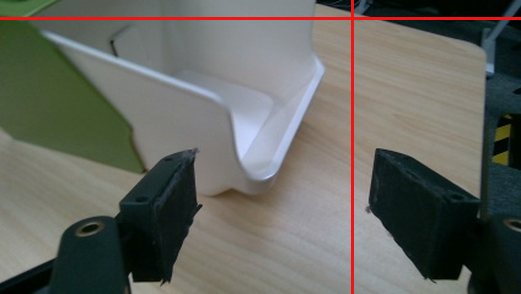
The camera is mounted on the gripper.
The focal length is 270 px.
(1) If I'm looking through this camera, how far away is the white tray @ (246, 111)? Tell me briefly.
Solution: Close to 0.269 m.
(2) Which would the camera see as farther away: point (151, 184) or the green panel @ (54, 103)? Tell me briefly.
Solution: The green panel @ (54, 103), I'd say.
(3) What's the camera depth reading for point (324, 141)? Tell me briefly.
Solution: Around 0.247 m.
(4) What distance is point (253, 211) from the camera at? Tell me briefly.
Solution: Close to 0.203 m.
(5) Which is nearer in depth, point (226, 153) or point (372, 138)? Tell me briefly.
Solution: Looks like point (226, 153).
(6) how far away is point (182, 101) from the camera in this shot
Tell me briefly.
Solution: Roughly 0.136 m from the viewpoint.
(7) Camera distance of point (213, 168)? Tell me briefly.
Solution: 0.176 m.
